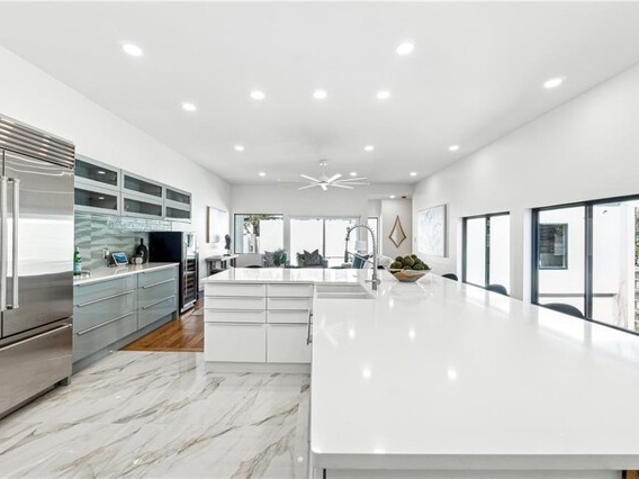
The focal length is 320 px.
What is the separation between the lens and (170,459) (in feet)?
5.92

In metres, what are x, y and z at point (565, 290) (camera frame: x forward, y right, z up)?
(3.59, 2.77, -0.58)

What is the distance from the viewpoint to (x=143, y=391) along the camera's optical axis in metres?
2.56

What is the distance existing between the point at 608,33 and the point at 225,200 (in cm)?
731

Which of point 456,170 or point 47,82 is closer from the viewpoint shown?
point 47,82

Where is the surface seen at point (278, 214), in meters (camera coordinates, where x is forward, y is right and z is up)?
(8.51, -1.11, 0.68)

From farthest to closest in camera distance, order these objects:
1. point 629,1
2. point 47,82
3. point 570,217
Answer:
point 570,217, point 47,82, point 629,1

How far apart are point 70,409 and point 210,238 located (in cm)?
493

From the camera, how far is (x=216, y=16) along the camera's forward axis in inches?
82.2

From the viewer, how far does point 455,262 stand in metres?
6.13

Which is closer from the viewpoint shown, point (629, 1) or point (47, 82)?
point (629, 1)

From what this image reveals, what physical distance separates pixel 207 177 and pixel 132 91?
3.65 meters

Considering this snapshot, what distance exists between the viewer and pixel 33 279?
2.19m

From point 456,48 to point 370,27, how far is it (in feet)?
2.40

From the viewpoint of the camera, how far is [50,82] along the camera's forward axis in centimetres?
290

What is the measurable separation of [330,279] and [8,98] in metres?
3.03

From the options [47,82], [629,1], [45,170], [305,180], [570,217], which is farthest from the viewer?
[305,180]

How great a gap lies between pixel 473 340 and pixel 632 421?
20.2 inches

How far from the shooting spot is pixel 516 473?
595 millimetres

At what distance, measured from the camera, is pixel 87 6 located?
2018 mm

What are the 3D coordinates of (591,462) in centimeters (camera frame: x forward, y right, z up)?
(57, 48, -40)

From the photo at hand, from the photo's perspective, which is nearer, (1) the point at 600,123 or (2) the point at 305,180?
(1) the point at 600,123

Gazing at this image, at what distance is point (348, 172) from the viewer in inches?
277
